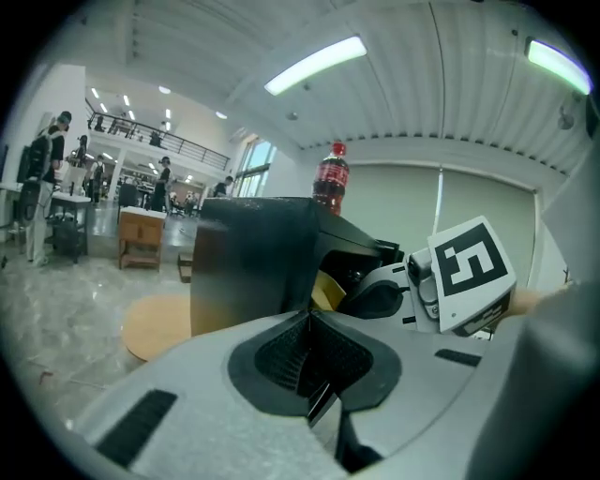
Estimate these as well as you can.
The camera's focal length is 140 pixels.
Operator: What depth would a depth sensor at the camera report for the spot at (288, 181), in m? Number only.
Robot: 3.30
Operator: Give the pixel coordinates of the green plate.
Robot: Can't see any green plate.
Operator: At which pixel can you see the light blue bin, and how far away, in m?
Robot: Not in frame.
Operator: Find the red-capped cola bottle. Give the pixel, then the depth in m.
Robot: (331, 181), 0.22 metres
